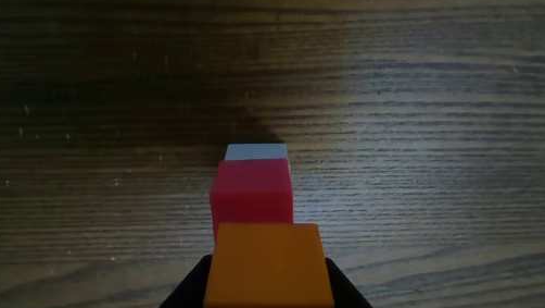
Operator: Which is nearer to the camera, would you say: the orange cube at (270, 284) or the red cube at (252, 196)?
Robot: The orange cube, it seems.
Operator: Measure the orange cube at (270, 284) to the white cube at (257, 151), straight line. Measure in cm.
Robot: Around 7.4 cm, point to point.
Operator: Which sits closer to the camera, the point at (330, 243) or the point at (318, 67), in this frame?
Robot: The point at (318, 67) is in front.
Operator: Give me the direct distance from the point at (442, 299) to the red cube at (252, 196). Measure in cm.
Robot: approx 14.0 cm
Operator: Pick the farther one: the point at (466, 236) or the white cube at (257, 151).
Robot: The point at (466, 236) is more distant.
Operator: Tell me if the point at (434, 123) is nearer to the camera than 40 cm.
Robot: Yes.
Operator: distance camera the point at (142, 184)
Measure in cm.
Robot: It's roughly 16.2 cm from the lens.
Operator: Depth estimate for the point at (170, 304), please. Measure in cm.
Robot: Maybe 7.3 cm.
